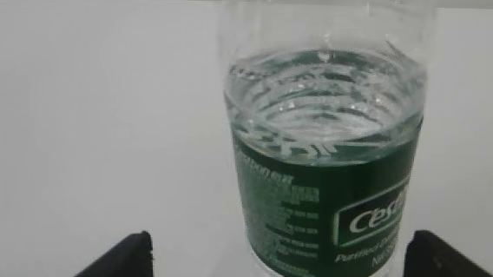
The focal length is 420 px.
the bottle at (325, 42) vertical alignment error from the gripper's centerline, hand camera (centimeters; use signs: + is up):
1.4
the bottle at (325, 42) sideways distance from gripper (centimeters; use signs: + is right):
4.6
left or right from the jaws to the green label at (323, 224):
right
